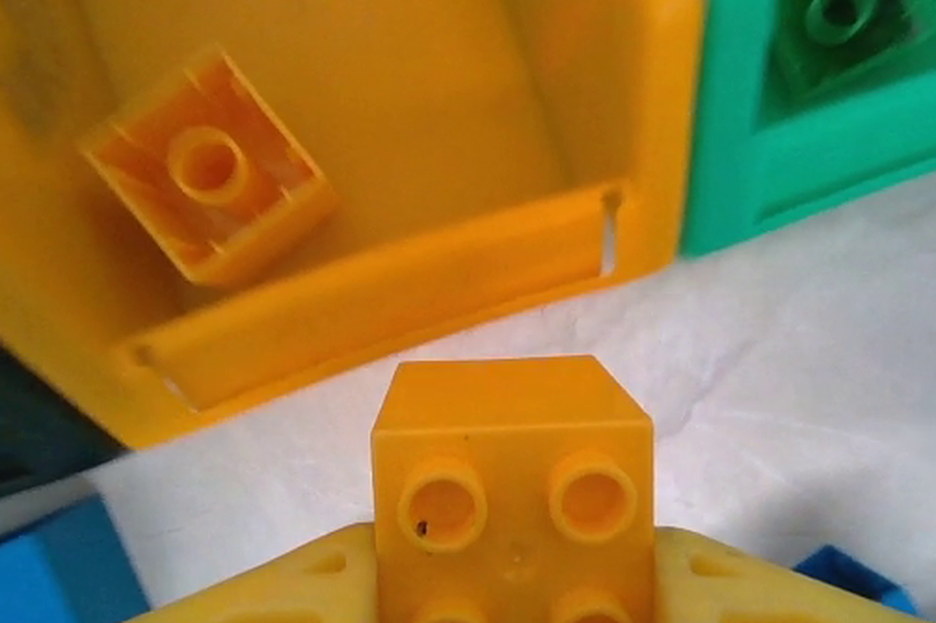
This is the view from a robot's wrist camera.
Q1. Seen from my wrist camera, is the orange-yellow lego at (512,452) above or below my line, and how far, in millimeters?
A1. up: 20 mm

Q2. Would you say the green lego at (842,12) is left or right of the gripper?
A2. right

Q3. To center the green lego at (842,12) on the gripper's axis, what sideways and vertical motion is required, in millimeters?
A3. right: 79 mm, up: 57 mm

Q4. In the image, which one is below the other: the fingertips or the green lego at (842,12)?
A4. the fingertips

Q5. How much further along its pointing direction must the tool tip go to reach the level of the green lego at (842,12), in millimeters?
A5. about 121 mm

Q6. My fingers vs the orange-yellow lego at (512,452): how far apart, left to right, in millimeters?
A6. left: 1 mm

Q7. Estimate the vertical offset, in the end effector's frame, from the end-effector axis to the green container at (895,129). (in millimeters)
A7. up: 36 mm

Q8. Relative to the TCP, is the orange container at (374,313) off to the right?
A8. no

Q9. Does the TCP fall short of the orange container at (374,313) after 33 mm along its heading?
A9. yes

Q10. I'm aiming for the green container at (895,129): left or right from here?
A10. right

